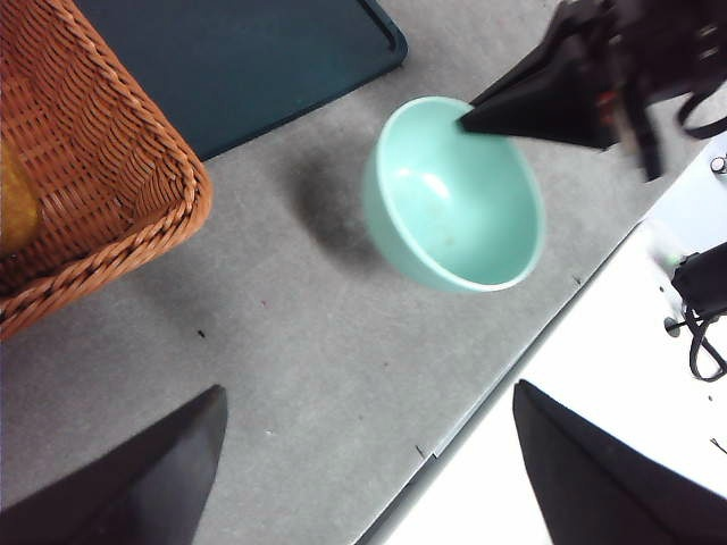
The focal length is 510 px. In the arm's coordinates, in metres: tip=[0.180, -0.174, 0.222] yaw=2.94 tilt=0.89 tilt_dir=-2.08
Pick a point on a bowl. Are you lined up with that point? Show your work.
Bowl: pixel (453, 193)
Where the gripper would land if lowered straight down: (250, 481)
Gap right in the image: about 0.119 m
Gap up in the image: about 0.193 m
Image right, in the arm's axes = (cos(yaw), sin(yaw)) = (cos(2.94), sin(2.94)) = (-0.980, 0.200)
Image up, in the arm's axes = (-sin(yaw), cos(yaw)) = (-0.200, -0.980)
Move = gap right * image right + gap up * image up = 0.119 * (-0.980, 0.200) + 0.193 * (-0.200, -0.980) = (-0.155, -0.165) m
New position = tip + move = (0.180, -0.174) + (-0.155, -0.165) = (0.025, -0.339) m
Distance to move = sqrt((-0.155)^2 + (-0.165)^2) = 0.226 m
Lined up (within 0.02 m)? 0.226 >= 0.02, so no
